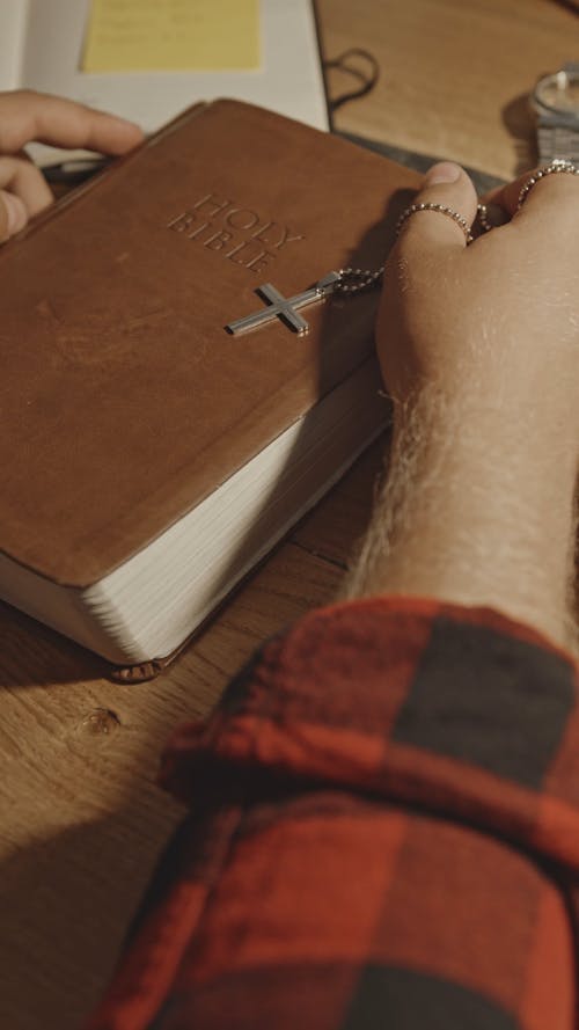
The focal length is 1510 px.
is pixel 5,176 further away than 10 inches from cam Answer: yep
What's the 3D distance pixel 132,245 to the silver cross pendant at 285,306? [inches] Answer: 2.5 inches
distance camera the silver cross pendant at 285,306
[inches] Answer: 19.0 inches
in the picture how much farther away pixel 136,228 is than pixel 302,755
[inches] Answer: 6.5 inches
Pixel 132,245 — depth? [inches] Answer: 20.1 inches
